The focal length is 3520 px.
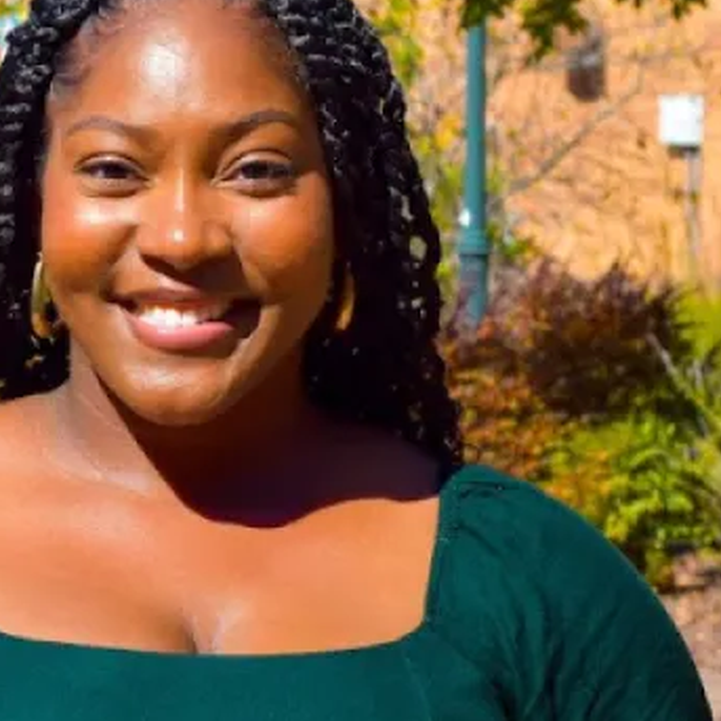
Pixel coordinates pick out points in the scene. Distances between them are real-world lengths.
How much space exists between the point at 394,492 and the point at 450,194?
16573 mm

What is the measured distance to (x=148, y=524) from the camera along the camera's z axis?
8.80ft

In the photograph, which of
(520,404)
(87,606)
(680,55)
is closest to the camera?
(87,606)

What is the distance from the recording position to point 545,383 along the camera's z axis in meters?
13.2

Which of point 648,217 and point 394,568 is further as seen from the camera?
point 648,217

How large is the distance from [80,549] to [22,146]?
366 millimetres

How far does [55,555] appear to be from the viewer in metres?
2.62

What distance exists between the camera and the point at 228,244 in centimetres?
266

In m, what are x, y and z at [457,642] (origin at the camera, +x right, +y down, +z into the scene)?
(0.07, 0.21, 2.59)

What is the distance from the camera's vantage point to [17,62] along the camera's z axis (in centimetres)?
280

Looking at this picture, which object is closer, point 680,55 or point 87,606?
point 87,606

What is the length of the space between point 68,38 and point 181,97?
0.15 metres

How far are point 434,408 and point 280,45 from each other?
1.23 feet

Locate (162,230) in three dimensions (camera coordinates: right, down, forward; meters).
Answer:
(-0.15, -0.10, 2.65)

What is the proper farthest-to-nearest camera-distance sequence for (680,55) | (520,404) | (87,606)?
(680,55), (520,404), (87,606)

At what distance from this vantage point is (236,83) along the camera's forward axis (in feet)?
8.82

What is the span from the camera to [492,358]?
528 inches

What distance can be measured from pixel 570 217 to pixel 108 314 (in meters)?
23.1

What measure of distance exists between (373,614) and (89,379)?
319mm

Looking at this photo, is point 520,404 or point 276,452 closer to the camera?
point 276,452

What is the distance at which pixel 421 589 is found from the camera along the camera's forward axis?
8.66 feet

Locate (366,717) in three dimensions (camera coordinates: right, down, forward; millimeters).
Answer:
(5, 255, 2511)

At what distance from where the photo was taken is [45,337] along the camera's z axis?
2896 millimetres
